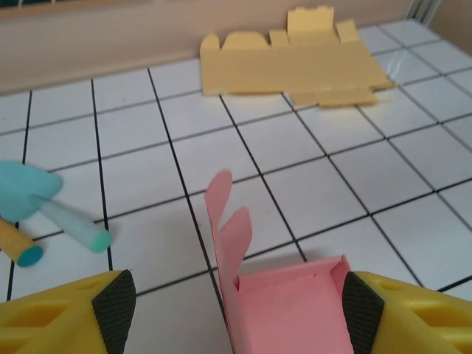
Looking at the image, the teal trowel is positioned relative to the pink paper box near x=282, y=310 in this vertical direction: up.
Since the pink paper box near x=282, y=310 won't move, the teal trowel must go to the right in the image to meet it.
